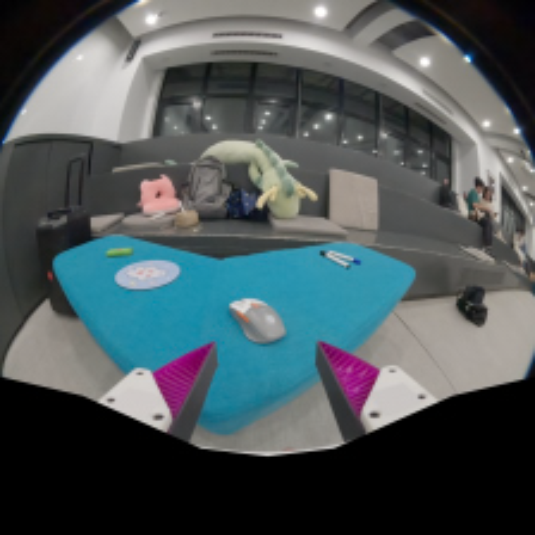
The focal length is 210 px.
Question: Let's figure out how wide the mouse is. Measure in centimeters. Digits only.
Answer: 6.6

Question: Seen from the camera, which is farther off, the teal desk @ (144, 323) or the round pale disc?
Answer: round pale disc

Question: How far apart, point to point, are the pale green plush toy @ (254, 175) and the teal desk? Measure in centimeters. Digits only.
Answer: 130.5

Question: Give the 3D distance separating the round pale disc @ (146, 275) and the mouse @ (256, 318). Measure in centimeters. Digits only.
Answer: 36.4

